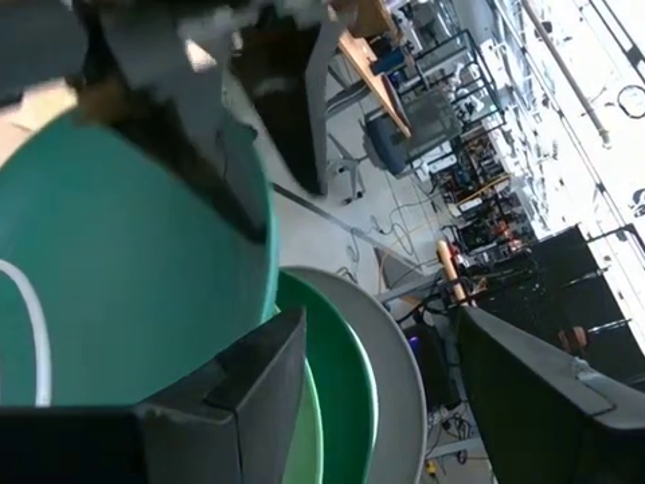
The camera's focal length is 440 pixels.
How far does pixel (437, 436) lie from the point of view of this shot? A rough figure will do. 2.6 m, roughly.
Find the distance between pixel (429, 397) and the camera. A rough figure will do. It's 2.5 m away.
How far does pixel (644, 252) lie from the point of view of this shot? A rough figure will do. 2.7 m or so.
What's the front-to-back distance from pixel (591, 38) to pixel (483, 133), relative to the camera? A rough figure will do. Pixel (483, 133) sits 0.9 m further back.
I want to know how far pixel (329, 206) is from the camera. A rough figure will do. Pixel (329, 206) sits about 3.3 m away.
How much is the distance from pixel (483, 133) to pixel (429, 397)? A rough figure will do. 2.9 m
